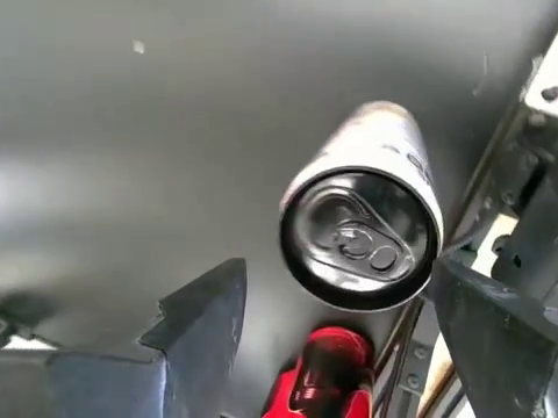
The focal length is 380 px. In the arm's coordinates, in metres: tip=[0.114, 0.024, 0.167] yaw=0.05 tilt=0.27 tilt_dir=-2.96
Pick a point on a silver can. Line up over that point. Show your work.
Silver can: pixel (360, 215)
Spot straight below the gripper: (355, 227)
Error right in the picture ≈ 0.001 m
Error up in the picture ≈ 0.005 m
Picture right, in the arm's axes = (cos(yaw), sin(yaw)) = (cos(0.05), sin(0.05)) = (0.999, 0.050)
Picture up, in the arm's axes = (-sin(yaw), cos(yaw)) = (-0.050, 0.999)
Move = error right * picture right + error up * picture up = 0.001 * (0.999, 0.050) + 0.005 * (-0.050, 0.999) = (0.001, 0.005) m
Goal = tip + move = (0.114, 0.024) + (0.001, 0.005) = (0.115, 0.029) m
Length of the move = sqrt(0.001^2 + 0.005^2) = 0.005 m
Lined up before moving (within 0.02 m)? 0.005 < 0.02, so yes
